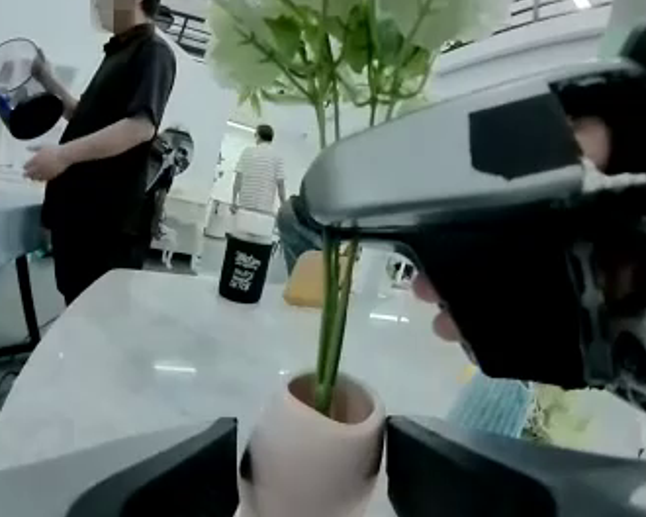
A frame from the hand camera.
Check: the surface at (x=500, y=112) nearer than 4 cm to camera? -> Nope.
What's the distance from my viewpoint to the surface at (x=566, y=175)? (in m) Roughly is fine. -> Around 0.07 m.
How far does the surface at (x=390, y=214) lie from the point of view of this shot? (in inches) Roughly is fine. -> Depth: 4 in.
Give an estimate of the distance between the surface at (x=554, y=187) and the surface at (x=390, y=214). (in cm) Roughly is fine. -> Just about 5 cm.
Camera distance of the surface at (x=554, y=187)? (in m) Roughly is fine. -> Somewhere near 0.07 m.
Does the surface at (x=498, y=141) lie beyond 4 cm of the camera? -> Yep.
